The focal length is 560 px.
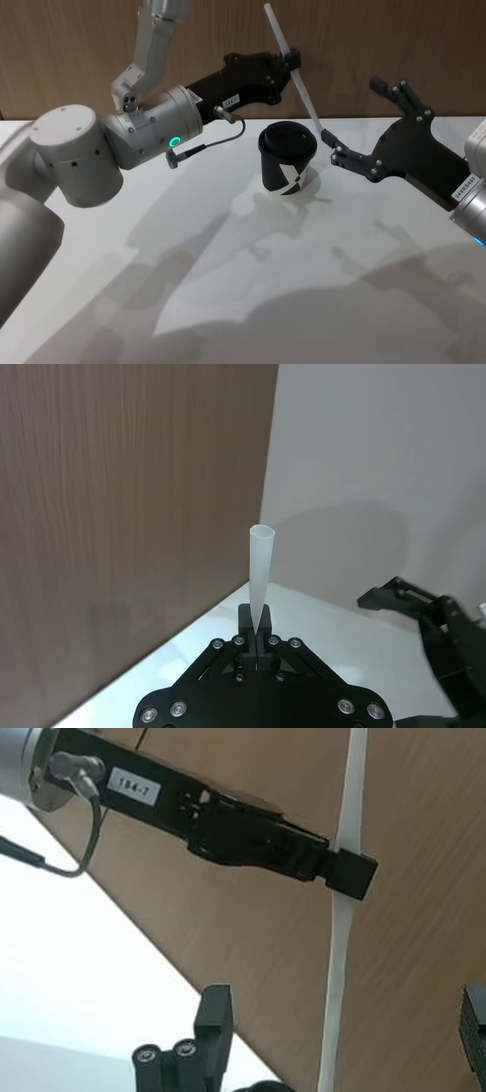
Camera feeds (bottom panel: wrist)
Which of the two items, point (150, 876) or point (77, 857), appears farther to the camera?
point (77, 857)

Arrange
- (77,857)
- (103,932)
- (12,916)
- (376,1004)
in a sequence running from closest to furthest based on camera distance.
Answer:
(376,1004) → (12,916) → (103,932) → (77,857)

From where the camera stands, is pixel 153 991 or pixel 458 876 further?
pixel 153 991

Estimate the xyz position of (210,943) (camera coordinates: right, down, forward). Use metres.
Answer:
(-0.036, 0.036, 0.635)

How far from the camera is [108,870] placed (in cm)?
74.6

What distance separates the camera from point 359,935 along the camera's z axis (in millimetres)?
518

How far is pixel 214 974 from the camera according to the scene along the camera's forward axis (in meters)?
0.630

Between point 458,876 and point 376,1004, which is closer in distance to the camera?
point 458,876

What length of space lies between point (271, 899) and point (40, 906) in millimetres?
258

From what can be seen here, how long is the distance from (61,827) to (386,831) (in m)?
0.488

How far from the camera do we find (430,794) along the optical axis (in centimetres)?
47.2

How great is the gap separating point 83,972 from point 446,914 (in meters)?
0.352

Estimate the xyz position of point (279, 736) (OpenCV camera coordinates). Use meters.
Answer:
(0.038, -0.182, 0.574)

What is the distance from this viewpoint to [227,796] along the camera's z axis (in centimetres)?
20.6

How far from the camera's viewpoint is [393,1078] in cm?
49.7

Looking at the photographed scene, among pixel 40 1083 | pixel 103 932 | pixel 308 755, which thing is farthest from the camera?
pixel 103 932

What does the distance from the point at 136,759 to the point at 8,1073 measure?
0.959 ft

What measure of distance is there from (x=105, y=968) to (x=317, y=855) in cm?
41.4

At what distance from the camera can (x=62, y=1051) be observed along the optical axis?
467 millimetres

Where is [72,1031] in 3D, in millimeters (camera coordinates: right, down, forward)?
(-141, 102, 492)

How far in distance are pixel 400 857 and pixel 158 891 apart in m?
0.313

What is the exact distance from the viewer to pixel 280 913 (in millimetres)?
575

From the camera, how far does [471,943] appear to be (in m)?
0.451
